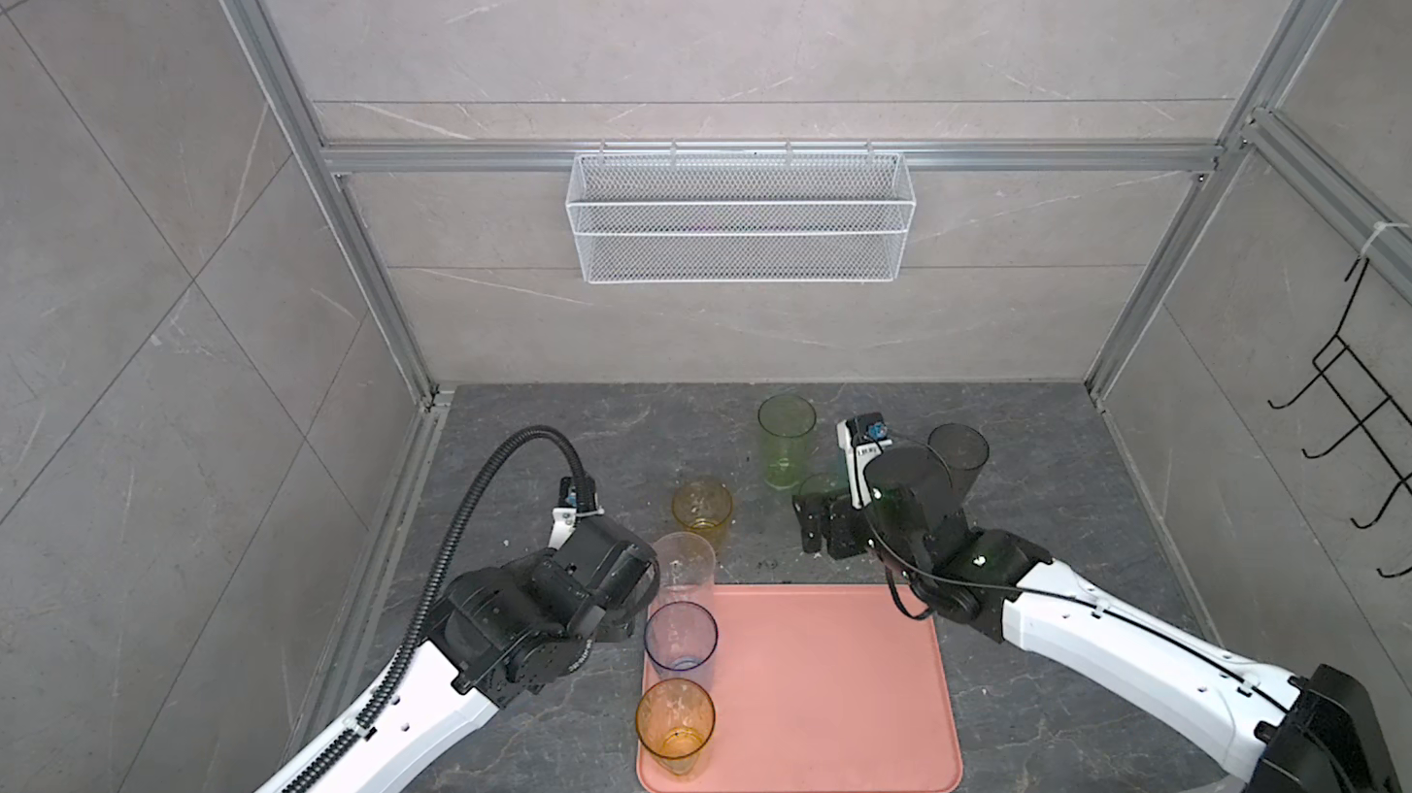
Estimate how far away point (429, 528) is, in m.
1.07
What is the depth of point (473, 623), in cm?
46.3
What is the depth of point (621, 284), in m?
1.11
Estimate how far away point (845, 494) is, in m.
0.73
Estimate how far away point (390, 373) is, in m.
1.19
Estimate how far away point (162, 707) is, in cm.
71.0
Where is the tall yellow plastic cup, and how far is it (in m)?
(677, 724), 0.837 m
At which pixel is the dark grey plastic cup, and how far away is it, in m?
(958, 460), 0.942 m
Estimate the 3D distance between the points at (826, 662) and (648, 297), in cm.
61.4
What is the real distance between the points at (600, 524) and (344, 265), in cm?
77.3
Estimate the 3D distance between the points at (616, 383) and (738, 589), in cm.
46.5
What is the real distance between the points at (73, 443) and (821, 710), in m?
0.80
